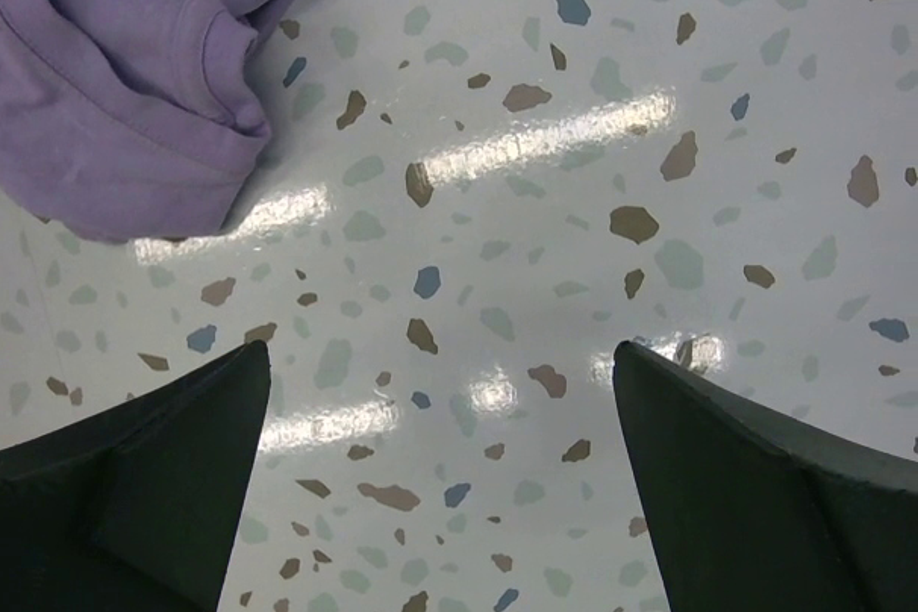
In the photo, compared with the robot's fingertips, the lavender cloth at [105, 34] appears higher.
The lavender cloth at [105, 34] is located 7 inches from the end effector's fingertips.
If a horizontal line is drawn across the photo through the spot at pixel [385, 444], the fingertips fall above it.
